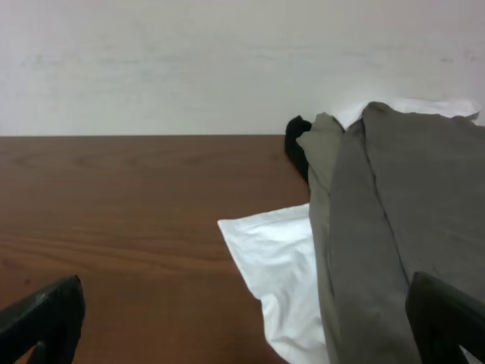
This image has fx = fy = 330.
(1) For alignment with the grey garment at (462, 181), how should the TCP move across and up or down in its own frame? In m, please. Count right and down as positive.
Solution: [0.253, 0.086]
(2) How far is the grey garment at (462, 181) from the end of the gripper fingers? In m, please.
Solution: 0.382
